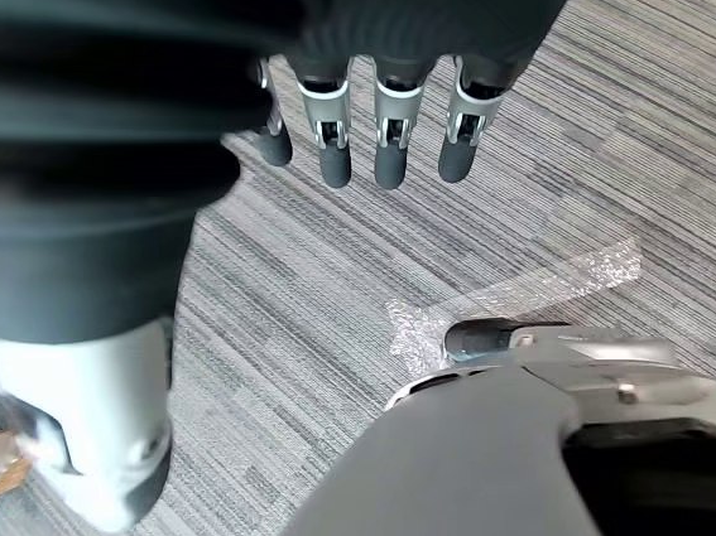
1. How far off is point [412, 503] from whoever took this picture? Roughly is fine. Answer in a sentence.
Seen from the camera, point [412, 503] lies at a depth of 8 centimeters.
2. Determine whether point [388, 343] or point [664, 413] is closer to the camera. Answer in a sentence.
Looking at point [388, 343] and point [664, 413], what sits nearer the lens is point [664, 413].
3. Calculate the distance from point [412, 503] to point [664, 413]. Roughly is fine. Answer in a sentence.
The estimated distance from point [664, 413] to point [412, 503] is 10 centimeters.
